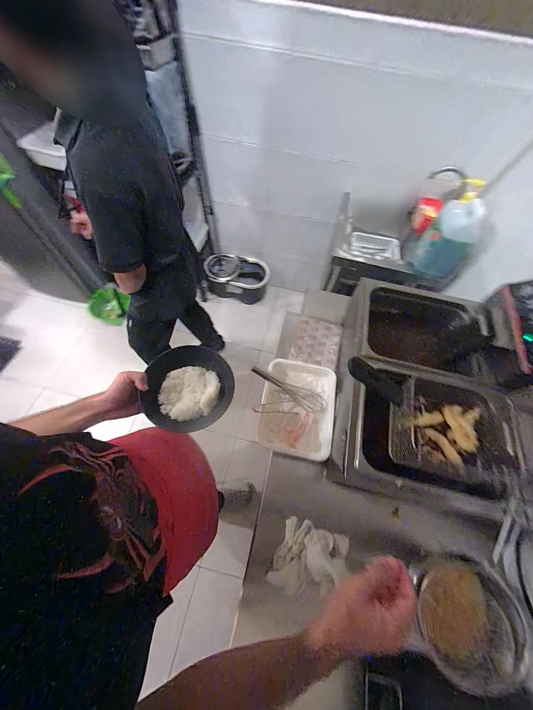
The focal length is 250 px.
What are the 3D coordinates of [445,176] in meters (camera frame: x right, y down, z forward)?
(0.763, -0.761, 1.054)

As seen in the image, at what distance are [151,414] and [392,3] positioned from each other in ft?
4.384

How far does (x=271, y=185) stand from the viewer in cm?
157.0

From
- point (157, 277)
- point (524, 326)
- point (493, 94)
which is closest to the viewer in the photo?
point (524, 326)

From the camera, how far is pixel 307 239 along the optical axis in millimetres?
1793

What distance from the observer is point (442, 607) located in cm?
47.2

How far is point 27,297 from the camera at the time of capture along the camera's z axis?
2072 millimetres

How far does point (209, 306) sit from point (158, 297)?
2.156ft

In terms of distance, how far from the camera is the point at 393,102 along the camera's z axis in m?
1.000

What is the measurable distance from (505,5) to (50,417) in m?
1.479

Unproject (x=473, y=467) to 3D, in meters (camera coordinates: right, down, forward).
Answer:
(0.431, 0.234, 0.516)

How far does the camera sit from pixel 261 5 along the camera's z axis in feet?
3.119

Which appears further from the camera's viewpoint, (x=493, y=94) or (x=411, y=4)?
(x=493, y=94)

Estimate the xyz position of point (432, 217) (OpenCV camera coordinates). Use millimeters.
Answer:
(743, -614, 1106)

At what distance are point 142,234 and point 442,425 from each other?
1289mm

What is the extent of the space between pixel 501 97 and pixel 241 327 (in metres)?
1.642

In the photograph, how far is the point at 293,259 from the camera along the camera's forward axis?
6.330 ft

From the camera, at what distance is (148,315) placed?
142.8 centimetres

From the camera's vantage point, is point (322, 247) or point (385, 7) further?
point (322, 247)

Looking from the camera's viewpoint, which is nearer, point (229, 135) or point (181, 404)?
point (181, 404)

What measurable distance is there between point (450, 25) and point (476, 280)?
3.046 ft

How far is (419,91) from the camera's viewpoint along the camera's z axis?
0.926 metres

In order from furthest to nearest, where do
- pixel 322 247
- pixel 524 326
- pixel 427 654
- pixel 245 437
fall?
pixel 322 247 → pixel 245 437 → pixel 524 326 → pixel 427 654
